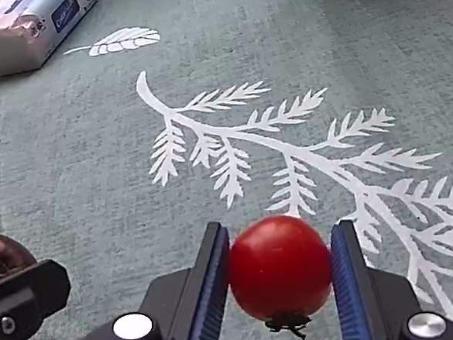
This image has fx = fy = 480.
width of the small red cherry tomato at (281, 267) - 2.7 cm
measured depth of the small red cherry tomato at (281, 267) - 10.9 cm
